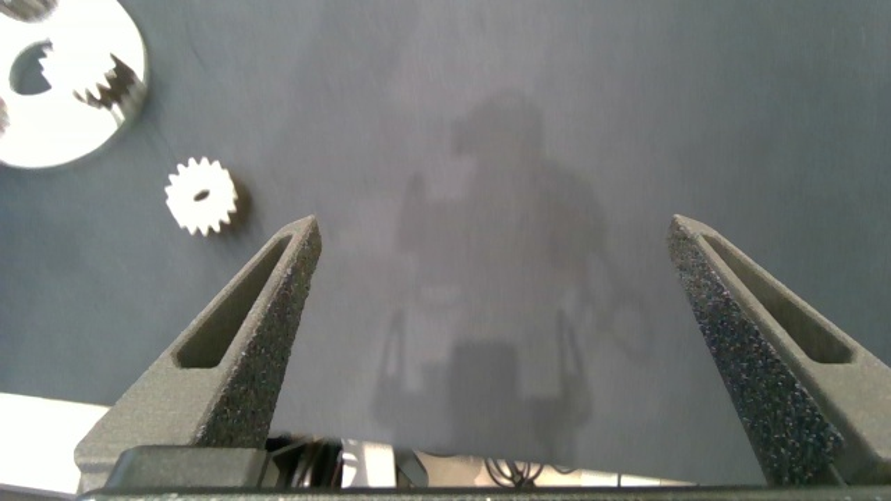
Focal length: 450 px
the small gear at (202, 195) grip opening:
41 millimeters
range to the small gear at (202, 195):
280 millimeters
